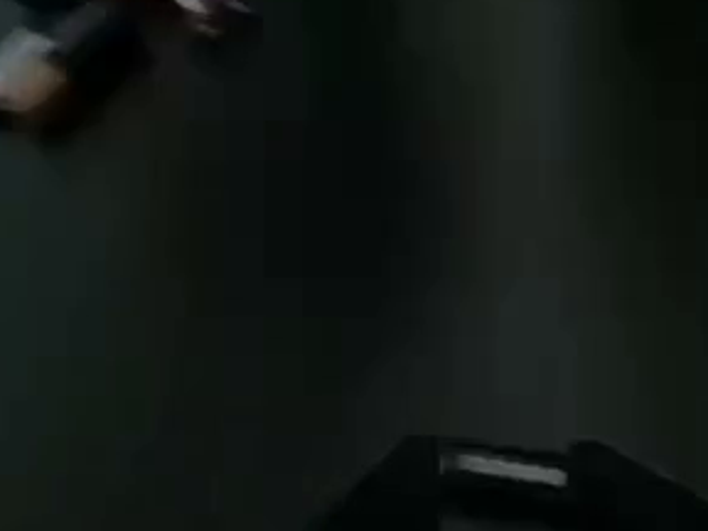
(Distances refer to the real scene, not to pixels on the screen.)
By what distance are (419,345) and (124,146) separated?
0.372ft

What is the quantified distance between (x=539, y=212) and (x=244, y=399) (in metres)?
0.093

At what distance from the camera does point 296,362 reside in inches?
8.06

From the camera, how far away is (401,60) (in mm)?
251

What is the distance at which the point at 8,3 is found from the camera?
0.957ft

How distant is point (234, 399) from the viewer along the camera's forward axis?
0.202 metres

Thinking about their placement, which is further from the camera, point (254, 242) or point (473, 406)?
point (254, 242)

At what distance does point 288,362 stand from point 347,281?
0.027m

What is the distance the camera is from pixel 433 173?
22.8 cm

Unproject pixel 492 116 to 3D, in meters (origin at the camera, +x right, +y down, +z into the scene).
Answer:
(0.041, -0.043, 0.235)

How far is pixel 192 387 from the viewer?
0.206 m

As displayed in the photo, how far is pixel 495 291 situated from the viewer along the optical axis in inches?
8.09

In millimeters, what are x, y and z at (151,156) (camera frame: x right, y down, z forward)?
(-60, -32, 247)

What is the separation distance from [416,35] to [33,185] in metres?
0.125

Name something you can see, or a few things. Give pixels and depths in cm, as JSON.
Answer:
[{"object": "silvery battery", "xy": [507, 470], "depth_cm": 17.6}]

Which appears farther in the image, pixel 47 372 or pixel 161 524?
pixel 47 372

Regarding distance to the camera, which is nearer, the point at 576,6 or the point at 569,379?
the point at 569,379

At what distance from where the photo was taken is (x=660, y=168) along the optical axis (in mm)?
216
